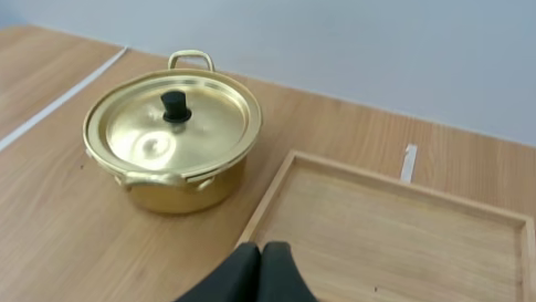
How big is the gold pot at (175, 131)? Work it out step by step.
True size ≈ 16.4 cm
Edge pixels: (129, 82), (234, 189)
Apparent size = √((234 - 129)² + (189 - 82)²) = 150 px
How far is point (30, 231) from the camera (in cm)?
39.8
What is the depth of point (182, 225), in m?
0.417
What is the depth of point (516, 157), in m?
0.526
